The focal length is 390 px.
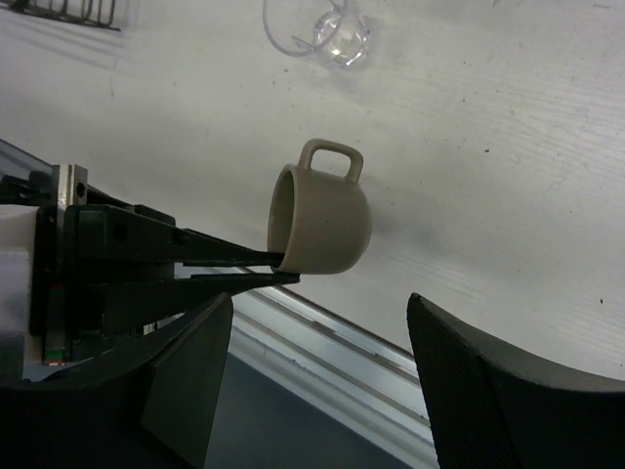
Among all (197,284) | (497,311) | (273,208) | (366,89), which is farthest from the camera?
(366,89)

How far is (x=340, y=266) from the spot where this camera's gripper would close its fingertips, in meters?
0.076

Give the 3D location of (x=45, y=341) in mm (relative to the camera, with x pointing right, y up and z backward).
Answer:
(-105, -38, -144)

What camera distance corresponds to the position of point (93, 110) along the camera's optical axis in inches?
18.03

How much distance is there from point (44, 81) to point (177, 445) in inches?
22.65

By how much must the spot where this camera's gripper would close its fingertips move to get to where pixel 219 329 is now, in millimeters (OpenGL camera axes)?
(-32, -12, 22)

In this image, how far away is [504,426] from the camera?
0.223 ft

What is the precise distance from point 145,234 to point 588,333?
28.6 cm

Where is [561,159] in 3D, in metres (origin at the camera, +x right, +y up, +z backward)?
(0.162, 0.054, -0.256)

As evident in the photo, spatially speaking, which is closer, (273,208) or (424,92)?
(273,208)

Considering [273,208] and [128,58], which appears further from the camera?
[128,58]

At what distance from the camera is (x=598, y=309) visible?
0.258 m

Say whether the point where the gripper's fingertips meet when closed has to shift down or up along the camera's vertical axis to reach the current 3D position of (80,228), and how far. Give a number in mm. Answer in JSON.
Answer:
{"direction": "up", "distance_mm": 23}

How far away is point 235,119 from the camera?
36.8 centimetres

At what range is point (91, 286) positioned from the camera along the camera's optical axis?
0.148 meters

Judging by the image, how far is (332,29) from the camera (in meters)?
0.314

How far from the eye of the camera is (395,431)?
333mm

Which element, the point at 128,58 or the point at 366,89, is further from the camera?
the point at 128,58

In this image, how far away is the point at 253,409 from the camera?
0.403 m

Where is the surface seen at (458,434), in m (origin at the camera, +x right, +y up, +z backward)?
(0.033, -0.046, -0.091)

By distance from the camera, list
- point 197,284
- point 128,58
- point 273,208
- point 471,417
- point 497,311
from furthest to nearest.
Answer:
point 128,58, point 497,311, point 273,208, point 197,284, point 471,417

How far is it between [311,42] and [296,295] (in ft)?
0.735

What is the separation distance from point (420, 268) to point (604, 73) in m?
0.175

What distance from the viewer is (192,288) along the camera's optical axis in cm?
18.3

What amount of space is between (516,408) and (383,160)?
264 mm

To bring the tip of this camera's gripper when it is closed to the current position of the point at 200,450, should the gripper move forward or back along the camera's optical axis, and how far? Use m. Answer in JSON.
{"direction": "back", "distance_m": 0.041}

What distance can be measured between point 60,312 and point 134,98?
35.4cm
